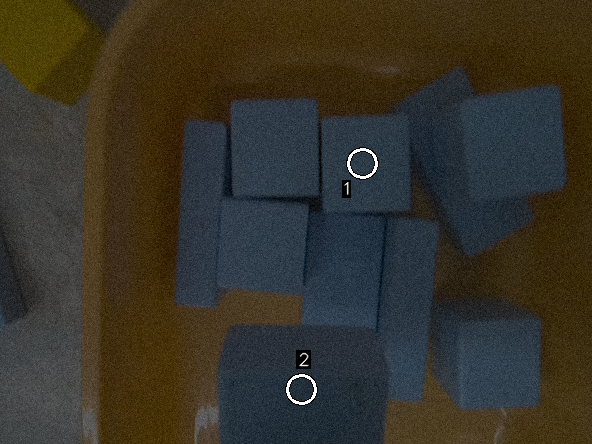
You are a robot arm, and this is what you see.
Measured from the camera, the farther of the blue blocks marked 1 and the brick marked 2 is the blue blocks.
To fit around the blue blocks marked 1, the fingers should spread 3 cm.
